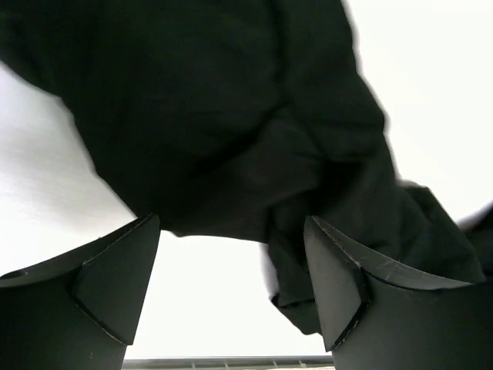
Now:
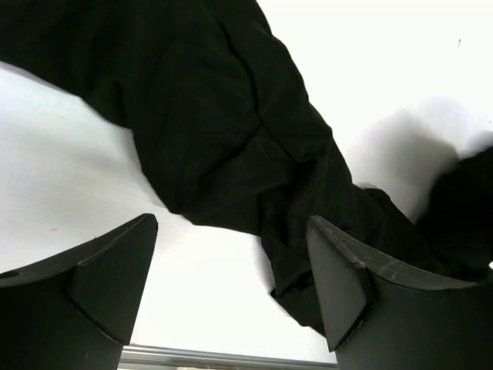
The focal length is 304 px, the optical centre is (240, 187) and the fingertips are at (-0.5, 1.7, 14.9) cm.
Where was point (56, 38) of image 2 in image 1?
out of view
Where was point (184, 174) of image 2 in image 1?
[165, 171]
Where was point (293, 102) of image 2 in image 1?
[339, 72]
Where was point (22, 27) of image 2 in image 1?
out of view
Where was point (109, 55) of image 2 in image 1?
out of view
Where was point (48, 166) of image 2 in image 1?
out of view
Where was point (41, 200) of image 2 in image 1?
out of view
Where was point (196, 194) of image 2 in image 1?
[183, 199]
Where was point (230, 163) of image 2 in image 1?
[237, 161]
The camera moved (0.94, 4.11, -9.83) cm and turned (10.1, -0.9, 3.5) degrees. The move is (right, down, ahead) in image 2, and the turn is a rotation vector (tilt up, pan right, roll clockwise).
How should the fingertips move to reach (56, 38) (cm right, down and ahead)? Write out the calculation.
In image 1: out of view, so can't triangulate
Estimated depth ≈ 21.8 cm
Right of the camera ≈ -13.4 cm
Down from the camera ≈ -10.9 cm
Offset = (right, down, depth) - fingertips = (-13.4, -10.9, 21.8) - (-0.5, 1.7, 14.9) = (-12.9, -12.6, 6.9) cm
Would closing now pinch that exact spot? no
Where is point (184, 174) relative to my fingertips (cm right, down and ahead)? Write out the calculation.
In image 1: (165, 171)
Lens distortion: small
With the camera's turn undone = (165, 171) rotated by (-10.1, 0.9, -3.5) degrees = (170, 229)
Shift in y = 229 - 174 = 55 px
Pixels from centre = 229 - 187 = 42 px
Depth = (focal length * move down - pixels from centre * move ahead) / shift = (304 * 4.11 - 42 * (-9.83)) / 55 = (1249.44 - (-412.86)) / 55 = 1662.3 / 55 = 30.2 cm
Right of the camera = (x - centre x) * depth / focal length = (184 - 240) * 30.2 / 304 = -5.6 cm
Down from the camera = (y - centre y) * depth / focal length = (174 - 187) * 30.2 / 304 = -1.3 cm
Offset = (right, down, depth) - fingertips = (-5.6, -1.3, 30.2) - (-0.5, 1.7, 14.9) = (-5.1, -3.0, 15.3) cm
Would closing now pinch that exact spot? no
